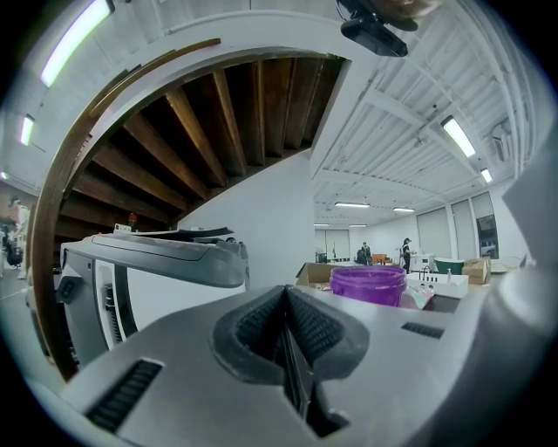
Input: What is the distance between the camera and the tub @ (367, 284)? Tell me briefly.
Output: From the viewpoint of this photo, the tub @ (367, 284) is 0.6 feet away.
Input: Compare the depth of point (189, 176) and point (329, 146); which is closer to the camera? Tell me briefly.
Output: Between point (189, 176) and point (329, 146), the one that comes first in depth is point (189, 176).
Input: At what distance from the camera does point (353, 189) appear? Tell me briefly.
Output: Point (353, 189) sits 10.3 feet from the camera.
